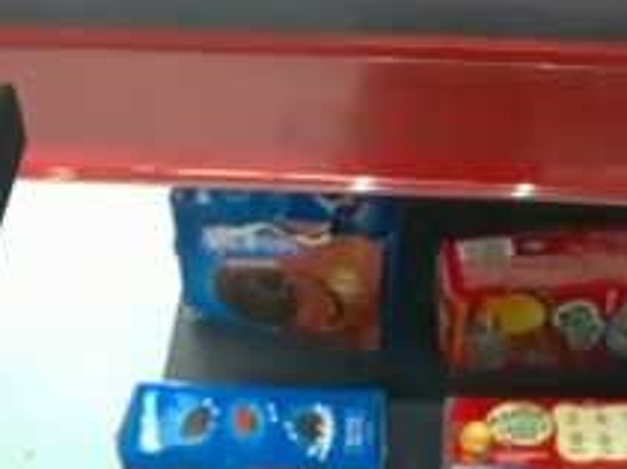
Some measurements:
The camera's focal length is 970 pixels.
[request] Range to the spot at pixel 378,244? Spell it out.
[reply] fifty-nine centimetres
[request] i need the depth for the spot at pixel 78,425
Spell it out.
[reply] one hundred twenty-three centimetres
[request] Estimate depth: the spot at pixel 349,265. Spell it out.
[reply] sixty centimetres
